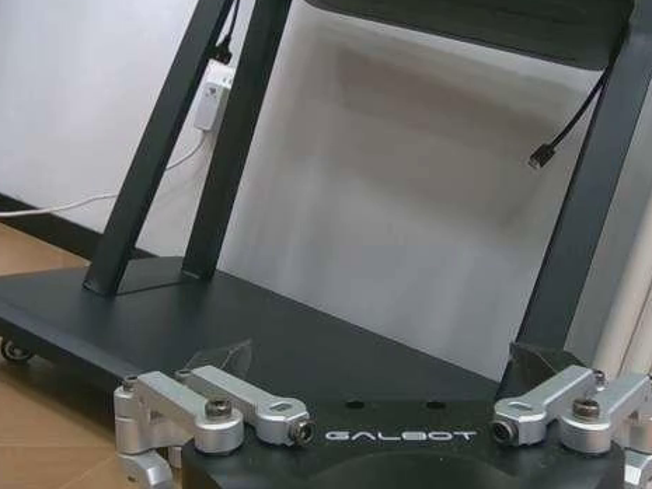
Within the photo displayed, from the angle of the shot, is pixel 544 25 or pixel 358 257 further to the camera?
pixel 358 257

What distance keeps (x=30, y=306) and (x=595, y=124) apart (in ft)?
2.111

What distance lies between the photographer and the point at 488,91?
0.848m

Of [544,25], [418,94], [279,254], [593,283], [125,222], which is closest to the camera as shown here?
[544,25]

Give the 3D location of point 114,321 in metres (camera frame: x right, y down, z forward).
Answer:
(-0.244, 0.089, 0.651)

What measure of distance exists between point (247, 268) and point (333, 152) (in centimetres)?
26.3

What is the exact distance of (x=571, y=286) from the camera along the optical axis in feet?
1.784

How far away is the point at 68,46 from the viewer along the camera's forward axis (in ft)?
3.632

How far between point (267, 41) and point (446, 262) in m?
0.450

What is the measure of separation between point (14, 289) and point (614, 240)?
81.0cm

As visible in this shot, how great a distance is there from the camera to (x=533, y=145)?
83.2 cm

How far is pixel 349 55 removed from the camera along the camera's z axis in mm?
919

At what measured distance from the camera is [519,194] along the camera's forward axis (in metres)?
0.843

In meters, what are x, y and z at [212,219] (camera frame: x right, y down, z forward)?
(-0.180, -0.041, 0.886)

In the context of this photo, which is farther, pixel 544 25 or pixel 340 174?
pixel 340 174

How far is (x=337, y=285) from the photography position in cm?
95.4

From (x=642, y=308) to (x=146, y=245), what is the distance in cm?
85.1

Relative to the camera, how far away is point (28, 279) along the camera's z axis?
0.693 metres

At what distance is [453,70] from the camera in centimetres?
86.3

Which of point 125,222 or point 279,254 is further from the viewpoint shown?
point 279,254

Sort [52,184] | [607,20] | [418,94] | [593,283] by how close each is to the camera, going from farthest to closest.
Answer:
[52,184]
[418,94]
[593,283]
[607,20]

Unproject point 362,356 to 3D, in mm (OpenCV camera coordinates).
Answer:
(52, 156, 770)

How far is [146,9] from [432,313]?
0.775 meters
